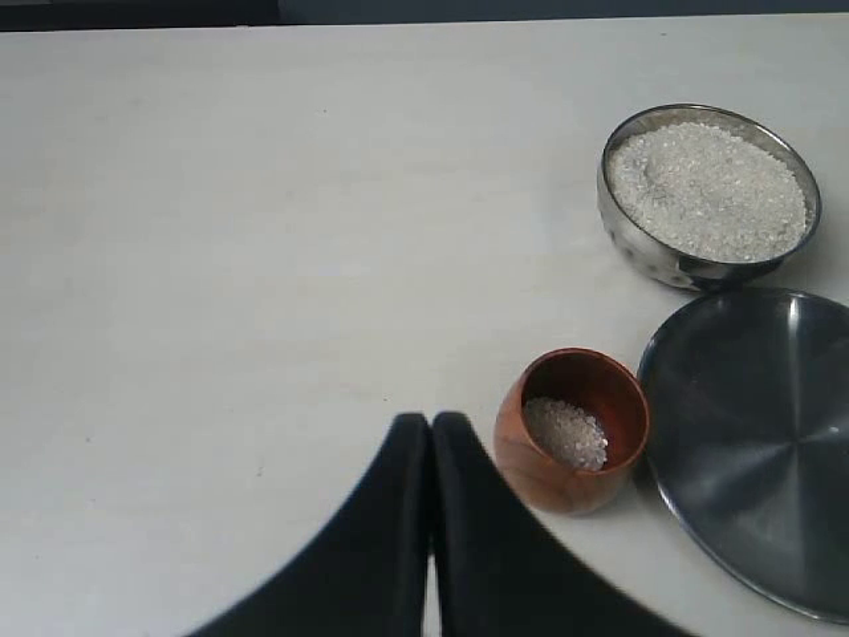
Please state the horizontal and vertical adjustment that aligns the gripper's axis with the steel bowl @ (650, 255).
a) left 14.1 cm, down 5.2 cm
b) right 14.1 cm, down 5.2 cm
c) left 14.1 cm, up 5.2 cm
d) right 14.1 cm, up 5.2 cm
b
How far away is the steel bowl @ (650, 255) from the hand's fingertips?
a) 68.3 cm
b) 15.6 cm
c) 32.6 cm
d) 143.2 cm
c
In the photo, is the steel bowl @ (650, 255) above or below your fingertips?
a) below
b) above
b
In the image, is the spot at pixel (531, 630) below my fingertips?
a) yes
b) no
a
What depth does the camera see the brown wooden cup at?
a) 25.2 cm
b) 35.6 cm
b
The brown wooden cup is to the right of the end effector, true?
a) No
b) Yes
b
